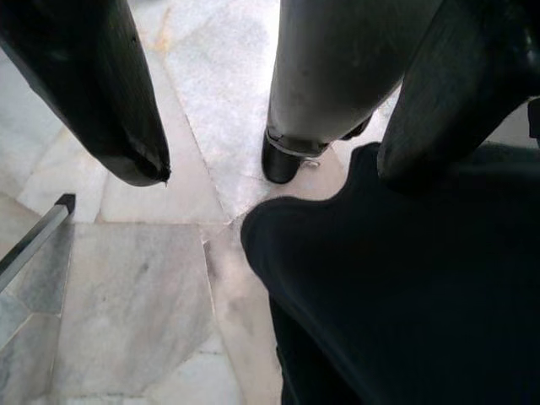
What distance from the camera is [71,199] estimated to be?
59.3 centimetres

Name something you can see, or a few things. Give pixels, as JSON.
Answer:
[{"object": "black cloth", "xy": [404, 287]}]

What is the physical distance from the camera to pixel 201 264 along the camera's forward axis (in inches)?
23.56

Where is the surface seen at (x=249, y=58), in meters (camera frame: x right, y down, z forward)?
(-0.040, -0.275, 0.618)

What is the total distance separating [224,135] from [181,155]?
0.085m

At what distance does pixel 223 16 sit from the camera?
623 millimetres

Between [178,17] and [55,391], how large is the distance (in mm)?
710

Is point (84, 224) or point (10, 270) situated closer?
point (10, 270)

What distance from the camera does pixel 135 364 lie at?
1.932 ft

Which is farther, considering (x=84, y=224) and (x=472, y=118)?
(x=84, y=224)

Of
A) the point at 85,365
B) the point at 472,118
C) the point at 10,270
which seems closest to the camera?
the point at 472,118

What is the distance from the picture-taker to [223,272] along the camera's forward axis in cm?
59.8

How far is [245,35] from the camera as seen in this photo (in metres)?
0.620

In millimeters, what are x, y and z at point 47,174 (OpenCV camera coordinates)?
(-404, -61, 602)

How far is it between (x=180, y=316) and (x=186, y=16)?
0.552 metres

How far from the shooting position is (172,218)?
0.602m

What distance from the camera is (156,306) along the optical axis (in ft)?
1.949

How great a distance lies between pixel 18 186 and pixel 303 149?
0.553 meters
